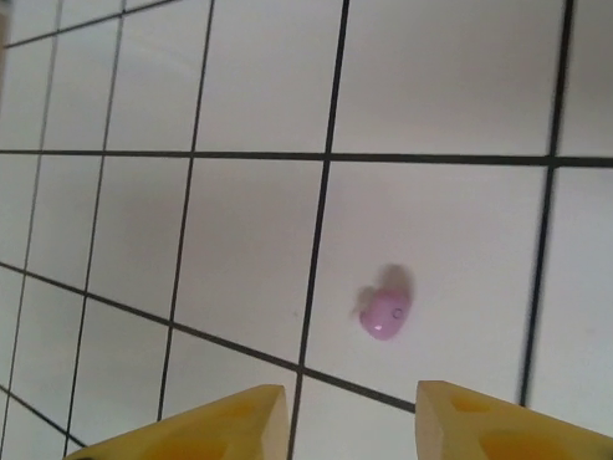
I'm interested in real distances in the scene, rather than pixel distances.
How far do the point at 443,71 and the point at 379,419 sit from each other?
5.74 inches

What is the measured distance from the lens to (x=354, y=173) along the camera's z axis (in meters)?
0.220

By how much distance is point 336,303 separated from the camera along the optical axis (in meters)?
0.221

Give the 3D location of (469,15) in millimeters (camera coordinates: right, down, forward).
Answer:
(65, -86, 190)

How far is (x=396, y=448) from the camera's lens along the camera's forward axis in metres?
0.197

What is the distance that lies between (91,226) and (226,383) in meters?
0.170

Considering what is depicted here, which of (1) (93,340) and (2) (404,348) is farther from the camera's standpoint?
(1) (93,340)

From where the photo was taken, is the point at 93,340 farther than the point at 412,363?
Yes

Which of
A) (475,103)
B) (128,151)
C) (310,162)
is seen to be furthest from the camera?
(128,151)

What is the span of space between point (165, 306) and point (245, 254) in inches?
2.85

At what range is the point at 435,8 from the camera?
7.88 inches

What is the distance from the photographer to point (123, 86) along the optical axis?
0.347 m

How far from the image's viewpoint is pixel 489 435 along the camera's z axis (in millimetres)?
68

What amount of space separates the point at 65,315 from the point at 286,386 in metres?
0.218

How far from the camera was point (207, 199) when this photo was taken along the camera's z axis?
0.925 ft

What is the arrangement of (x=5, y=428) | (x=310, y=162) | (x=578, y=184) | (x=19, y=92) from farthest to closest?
(x=19, y=92)
(x=5, y=428)
(x=310, y=162)
(x=578, y=184)

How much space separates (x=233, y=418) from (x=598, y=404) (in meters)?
0.134

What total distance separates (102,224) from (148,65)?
11.3cm

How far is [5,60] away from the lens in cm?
48.3

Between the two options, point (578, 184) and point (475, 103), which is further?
point (475, 103)

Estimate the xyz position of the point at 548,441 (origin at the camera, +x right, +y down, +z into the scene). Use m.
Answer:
(0.034, 0.030, 0.066)

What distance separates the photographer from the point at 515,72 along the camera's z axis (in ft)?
0.582

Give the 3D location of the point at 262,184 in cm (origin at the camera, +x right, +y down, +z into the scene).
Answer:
(-2.2, -2.3, 25.5)
